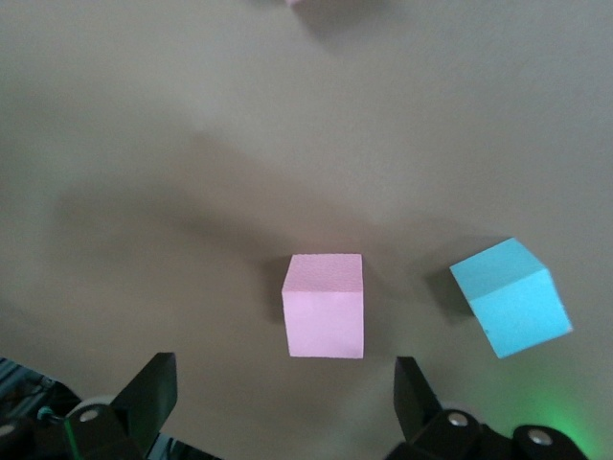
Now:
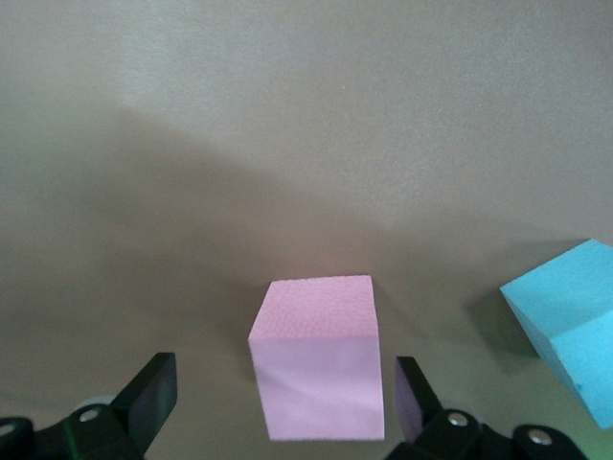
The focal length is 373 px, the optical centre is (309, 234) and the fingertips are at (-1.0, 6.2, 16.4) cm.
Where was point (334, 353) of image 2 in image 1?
[335, 304]
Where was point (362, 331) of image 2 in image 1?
[353, 291]
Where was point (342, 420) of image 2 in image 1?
[337, 346]
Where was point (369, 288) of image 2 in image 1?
[359, 263]
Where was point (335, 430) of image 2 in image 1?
[332, 352]
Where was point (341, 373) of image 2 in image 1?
[339, 317]
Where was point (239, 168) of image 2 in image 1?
[275, 176]
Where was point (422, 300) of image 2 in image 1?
[395, 272]
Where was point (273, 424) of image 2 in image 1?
[293, 346]
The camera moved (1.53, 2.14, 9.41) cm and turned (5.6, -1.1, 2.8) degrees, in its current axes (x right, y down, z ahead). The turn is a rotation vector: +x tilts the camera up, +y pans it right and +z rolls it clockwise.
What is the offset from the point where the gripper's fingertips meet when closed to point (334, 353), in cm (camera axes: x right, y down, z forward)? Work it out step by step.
In image 1: (335, 304)
Lens distortion: small
With the camera's turn undone = (335, 304) rotated by (-5.6, 1.1, -2.8) degrees = (347, 341)
Disparity in x = 347 - 334 = 13 px
Pixels from centre = 347 - 309 = 38 px
Depth = (focal length * move right - pixels from centre * move ahead) / disparity = (373 * 1.53 - 38 * 9.41) / 13 = (570.69 - 357.58) / 13 = 213.11 / 13 = 16.4 cm
Right of the camera = (x - centre x) * depth / focal length = (334 - 309) * 16.4 / 373 = 1.1 cm
Down from the camera = (y - centre y) * depth / focal length = (353 - 234) * 16.4 / 373 = 5.2 cm
From the fingertips = (right, down, depth) - fingertips = (1.1, 5.2, 16.4) - (-1.0, 6.2, 16.4) = (2.1, -1.0, 0.0) cm
Between the fingers? maybe
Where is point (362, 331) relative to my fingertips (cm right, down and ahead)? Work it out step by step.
In image 1: (353, 291)
Lens distortion: small
With the camera's turn undone = (353, 291) rotated by (-5.6, 1.1, -2.8) degrees = (365, 327)
Disparity in y = 327 - 331 = -4 px, too small to triangulate
Estimated depth ~ 16.5 cm
Right of the camera = (x - centre x) * depth / focal length = (362 - 309) * 16.5 / 373 = 2.3 cm
Down from the camera = (y - centre y) * depth / focal length = (331 - 234) * 16.5 / 373 = 4.3 cm
From the fingertips = (right, down, depth) - fingertips = (2.3, 4.3, 16.5) - (-1.0, 6.2, 16.4) = (3.3, -1.9, 0.1) cm
Between the fingers? no
